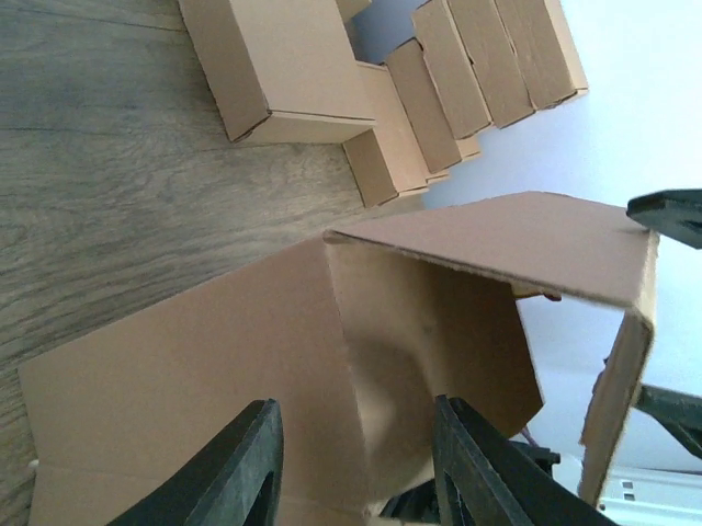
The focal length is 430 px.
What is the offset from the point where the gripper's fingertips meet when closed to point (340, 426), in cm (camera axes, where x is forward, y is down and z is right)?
(0.3, 0.2, -0.4)

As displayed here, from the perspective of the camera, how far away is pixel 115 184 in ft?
1.072

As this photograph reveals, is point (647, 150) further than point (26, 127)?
Yes

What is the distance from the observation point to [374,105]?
55.7cm

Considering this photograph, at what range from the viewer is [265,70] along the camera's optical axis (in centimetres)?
39.6

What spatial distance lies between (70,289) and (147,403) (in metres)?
0.177

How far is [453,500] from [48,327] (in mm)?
286

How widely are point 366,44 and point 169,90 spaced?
1.389 feet

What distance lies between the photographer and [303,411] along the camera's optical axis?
105 mm

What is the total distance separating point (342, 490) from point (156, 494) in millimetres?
52

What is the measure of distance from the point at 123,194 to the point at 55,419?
0.174m

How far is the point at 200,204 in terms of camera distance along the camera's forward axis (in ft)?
1.249

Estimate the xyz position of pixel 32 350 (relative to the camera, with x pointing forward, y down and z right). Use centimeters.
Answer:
(26.2, 5.1, -19.9)

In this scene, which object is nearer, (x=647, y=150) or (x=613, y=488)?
(x=613, y=488)

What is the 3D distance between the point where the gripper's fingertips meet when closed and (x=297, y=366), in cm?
2.1

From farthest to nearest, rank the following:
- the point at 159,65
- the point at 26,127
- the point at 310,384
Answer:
the point at 159,65 → the point at 26,127 → the point at 310,384

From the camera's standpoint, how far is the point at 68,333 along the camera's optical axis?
27.9 centimetres

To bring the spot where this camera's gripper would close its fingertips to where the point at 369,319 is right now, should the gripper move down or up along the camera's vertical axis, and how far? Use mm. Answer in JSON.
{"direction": "up", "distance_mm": 22}

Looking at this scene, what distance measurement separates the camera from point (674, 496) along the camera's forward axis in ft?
1.292

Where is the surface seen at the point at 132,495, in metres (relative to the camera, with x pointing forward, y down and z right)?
(0.164, 0.088, -0.086)

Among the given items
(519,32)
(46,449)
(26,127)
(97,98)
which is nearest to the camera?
(46,449)

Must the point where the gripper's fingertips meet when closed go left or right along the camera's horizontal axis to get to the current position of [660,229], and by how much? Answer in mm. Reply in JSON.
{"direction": "right", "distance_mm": 102}

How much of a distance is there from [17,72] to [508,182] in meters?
0.620

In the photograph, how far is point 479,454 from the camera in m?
0.066

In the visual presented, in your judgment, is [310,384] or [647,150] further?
[647,150]

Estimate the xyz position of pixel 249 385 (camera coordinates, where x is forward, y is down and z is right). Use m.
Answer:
(0.118, 0.033, -0.029)

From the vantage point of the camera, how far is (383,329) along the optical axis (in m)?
0.107
